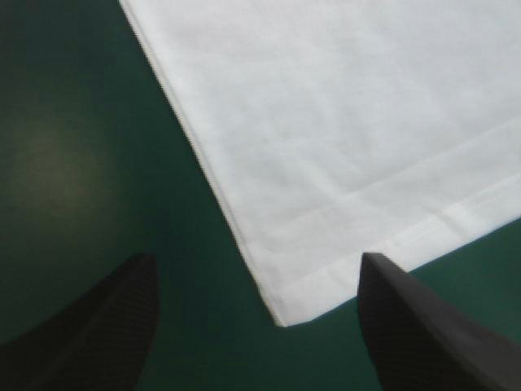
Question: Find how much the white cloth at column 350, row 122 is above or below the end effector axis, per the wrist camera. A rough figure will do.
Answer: up: 3 cm

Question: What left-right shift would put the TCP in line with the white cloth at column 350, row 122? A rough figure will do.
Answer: right: 4 cm

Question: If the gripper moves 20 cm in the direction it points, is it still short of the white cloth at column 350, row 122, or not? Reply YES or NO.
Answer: NO

